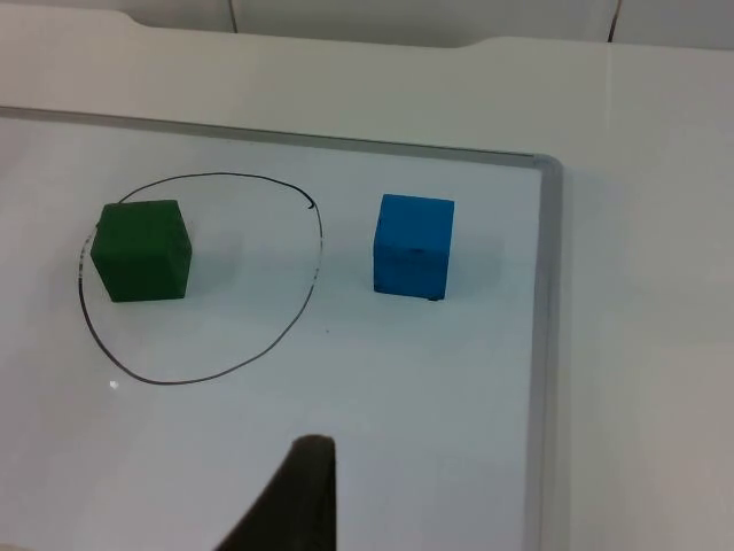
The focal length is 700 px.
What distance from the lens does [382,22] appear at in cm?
73.8

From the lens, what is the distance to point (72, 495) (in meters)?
0.395

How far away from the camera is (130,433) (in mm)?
418

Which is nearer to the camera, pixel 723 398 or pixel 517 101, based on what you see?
pixel 723 398

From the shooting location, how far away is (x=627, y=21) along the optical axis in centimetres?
69.0

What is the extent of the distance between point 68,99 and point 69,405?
1.161 ft

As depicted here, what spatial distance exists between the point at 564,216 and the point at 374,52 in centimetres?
28.2

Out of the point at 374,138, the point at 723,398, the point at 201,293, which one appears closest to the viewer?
the point at 723,398

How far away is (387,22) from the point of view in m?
0.737

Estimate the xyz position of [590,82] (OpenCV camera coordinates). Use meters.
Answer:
(0.203, -0.193, 0.638)

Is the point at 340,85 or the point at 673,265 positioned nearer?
the point at 673,265

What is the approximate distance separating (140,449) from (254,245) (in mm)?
173

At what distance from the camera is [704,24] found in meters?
0.680

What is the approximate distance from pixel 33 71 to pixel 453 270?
19.11 inches

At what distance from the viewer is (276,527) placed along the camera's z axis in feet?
0.285

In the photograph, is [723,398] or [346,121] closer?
[723,398]

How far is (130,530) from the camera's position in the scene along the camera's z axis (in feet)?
1.244

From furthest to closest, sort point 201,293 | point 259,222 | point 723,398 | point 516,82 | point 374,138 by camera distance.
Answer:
point 516,82, point 374,138, point 259,222, point 201,293, point 723,398

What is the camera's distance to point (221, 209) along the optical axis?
21.48 inches

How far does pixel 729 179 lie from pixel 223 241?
391 millimetres

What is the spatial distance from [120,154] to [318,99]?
18.1cm

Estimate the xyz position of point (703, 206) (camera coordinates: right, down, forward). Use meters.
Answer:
(0.252, -0.067, 0.526)

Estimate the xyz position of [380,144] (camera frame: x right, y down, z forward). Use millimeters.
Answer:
(12, -128, 589)
